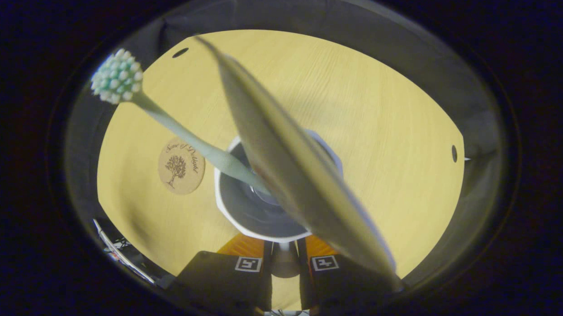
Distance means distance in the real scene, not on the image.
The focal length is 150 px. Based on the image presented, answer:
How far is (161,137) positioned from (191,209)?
0.474 feet

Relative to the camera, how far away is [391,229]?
156 mm

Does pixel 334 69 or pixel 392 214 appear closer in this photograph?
pixel 392 214

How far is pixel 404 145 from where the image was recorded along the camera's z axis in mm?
174

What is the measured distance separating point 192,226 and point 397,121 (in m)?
0.376

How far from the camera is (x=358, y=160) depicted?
0.568ft

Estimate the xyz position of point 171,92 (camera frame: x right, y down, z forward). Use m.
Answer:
(-0.214, -0.146, 0.193)

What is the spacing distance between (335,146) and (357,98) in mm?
103

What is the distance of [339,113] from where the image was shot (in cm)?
18.3

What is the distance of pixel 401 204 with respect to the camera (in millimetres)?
161

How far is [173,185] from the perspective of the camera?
16.9 cm

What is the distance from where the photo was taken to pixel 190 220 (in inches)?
6.45

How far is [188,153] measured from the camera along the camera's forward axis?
176mm

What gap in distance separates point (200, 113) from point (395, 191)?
1.064 feet

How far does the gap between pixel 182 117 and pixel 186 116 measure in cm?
1.1

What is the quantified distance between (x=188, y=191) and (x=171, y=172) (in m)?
0.044

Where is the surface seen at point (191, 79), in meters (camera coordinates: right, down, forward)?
(-0.170, -0.169, 0.196)

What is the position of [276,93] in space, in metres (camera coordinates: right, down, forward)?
(-0.007, -0.105, 0.189)

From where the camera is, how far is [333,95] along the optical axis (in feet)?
0.614

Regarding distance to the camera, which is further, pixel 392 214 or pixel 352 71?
pixel 352 71
